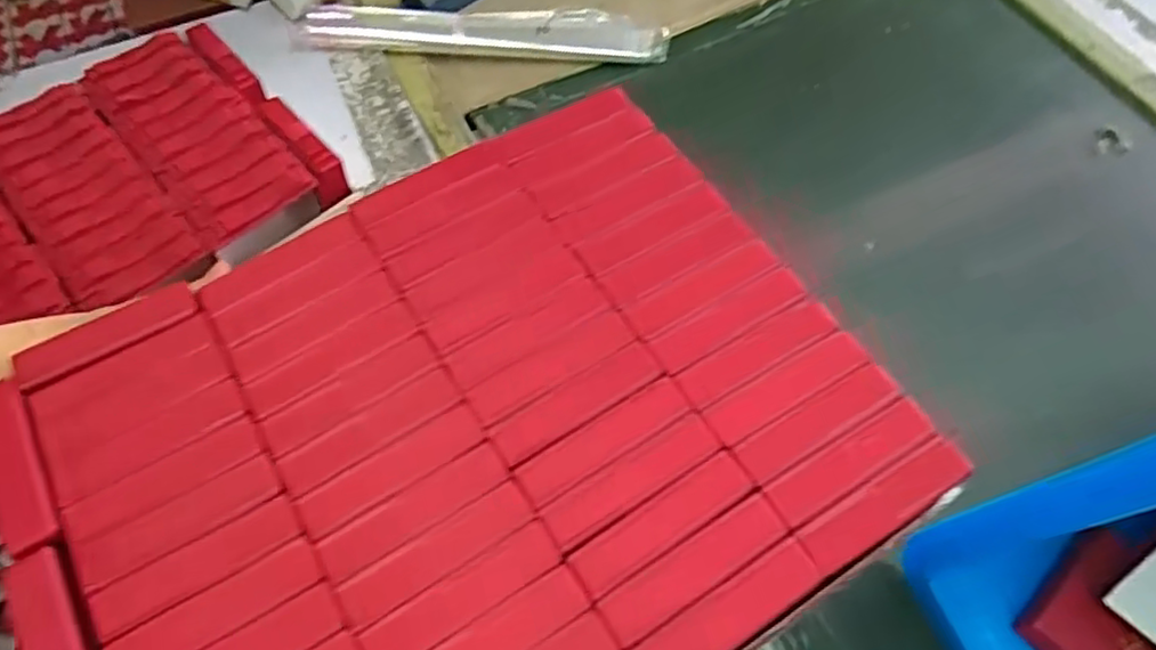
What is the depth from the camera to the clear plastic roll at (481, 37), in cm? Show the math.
Edge pixels: (297, 21), (670, 40)
True size across the view ≈ 38.2 cm
Apparent size = √((670 − 297)² + (40 − 21)²) = 373 px
Focal length ≈ 710 px
Depth = focal length × true size / apparent size = 710 × 38.2 / 373 = 72.7 cm
